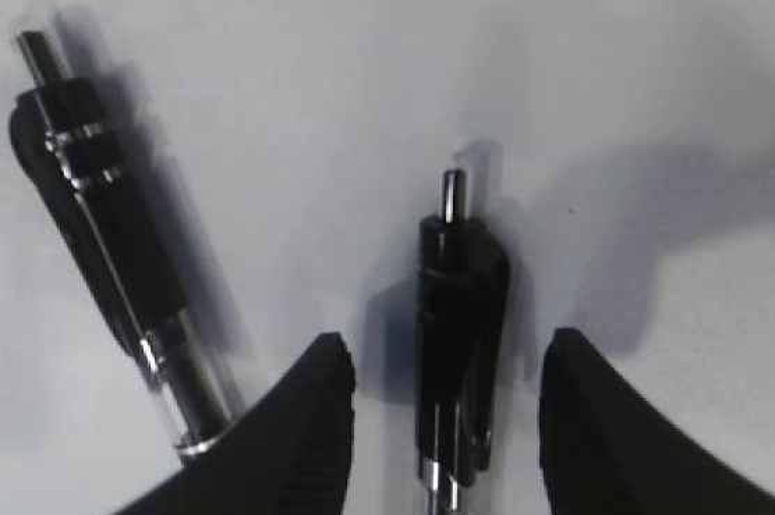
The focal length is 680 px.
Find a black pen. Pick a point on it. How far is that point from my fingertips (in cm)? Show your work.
Where the fingertips would meet: at (442, 350), depth ≈ 12.1 cm
Black pen: at (466, 269), depth ≈ 11.5 cm
Forward = object depth - fingertip depth = 11.5 - 12.1 = -0.6 cm
Right of the fingertips ≈ 0.4 cm
Down from the fingertips ≈ -1.5 cm
Total distance = sqrt(forward^2 + right^2 + down^2) = sqrt((-0.6)^2 + 0.4^2 + (-1.5)^2) = 1.7 cm
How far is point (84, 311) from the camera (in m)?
0.128
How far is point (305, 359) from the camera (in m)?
0.101
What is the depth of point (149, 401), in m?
0.132
